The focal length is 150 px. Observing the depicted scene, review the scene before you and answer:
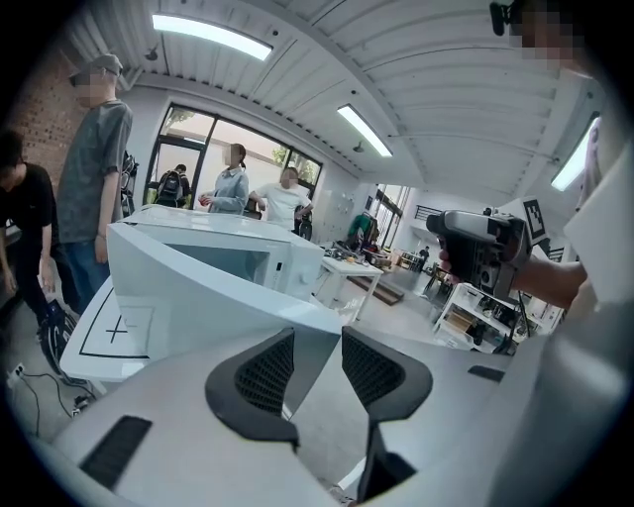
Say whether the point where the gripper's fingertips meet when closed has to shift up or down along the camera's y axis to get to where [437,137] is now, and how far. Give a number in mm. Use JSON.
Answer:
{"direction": "up", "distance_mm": 1703}

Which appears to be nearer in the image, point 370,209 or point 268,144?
point 268,144

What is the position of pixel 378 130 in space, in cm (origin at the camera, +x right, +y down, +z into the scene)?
(103.9, -210.9, 198.2)

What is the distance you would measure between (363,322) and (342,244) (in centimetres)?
118.0

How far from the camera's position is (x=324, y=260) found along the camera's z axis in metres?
1.539

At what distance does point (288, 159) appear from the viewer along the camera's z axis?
3.095 meters

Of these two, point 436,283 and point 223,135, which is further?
point 436,283

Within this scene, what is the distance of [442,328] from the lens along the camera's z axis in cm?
196.4

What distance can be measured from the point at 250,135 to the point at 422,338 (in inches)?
190.95

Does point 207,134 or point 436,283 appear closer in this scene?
point 207,134

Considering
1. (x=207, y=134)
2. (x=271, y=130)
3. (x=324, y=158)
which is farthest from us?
(x=324, y=158)

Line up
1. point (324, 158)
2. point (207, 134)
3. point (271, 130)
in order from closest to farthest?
point (207, 134)
point (271, 130)
point (324, 158)

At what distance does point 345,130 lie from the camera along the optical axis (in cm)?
231.5

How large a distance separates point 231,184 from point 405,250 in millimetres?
6074

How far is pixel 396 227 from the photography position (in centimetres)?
528.5

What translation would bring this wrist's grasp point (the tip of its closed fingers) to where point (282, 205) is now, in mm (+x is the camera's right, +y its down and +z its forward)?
(-455, -695, 1746)

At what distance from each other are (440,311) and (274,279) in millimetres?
3449

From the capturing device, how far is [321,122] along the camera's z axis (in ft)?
7.372

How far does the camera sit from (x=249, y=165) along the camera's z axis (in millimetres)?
2702

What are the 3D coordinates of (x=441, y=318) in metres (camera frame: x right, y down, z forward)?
(2.163, 1.113, 2.049)

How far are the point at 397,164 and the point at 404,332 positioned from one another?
3441 mm

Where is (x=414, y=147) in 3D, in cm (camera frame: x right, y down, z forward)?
(174.8, -194.4, 205.9)

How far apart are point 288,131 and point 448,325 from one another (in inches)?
186.31

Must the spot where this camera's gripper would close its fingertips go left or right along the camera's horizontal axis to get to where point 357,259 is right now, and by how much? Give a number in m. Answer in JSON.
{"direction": "right", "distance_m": 0.494}

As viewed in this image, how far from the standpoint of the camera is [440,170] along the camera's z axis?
92.53 inches

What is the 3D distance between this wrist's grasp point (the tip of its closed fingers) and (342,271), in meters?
1.308

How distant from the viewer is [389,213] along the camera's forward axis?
203.24 inches
